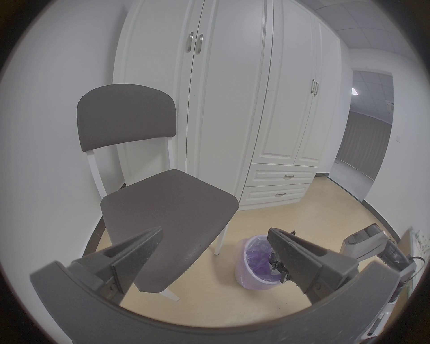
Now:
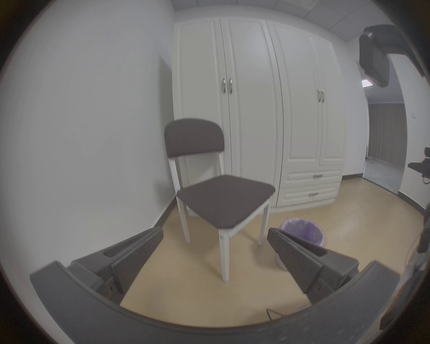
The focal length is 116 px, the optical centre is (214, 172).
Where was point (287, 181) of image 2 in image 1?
[254, 179]
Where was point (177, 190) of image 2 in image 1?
[102, 196]
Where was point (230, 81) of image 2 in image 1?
[200, 37]
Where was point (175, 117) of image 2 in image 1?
[114, 84]
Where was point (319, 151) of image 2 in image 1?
[296, 150]
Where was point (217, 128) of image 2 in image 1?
[168, 102]
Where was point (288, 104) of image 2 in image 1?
[275, 86]
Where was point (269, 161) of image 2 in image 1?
[236, 154]
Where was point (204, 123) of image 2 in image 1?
[145, 93]
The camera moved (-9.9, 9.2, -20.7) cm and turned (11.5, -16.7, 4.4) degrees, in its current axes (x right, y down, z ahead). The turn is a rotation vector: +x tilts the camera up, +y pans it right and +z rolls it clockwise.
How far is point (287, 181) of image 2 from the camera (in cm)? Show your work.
Match in image 1: (254, 179)
Lens distortion: too large to triangulate
Depth by eye: about 86.2 cm
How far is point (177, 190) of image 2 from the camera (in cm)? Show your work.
Match in image 1: (102, 196)
Lens distortion: too large to triangulate
Depth by eye: about 59.3 cm
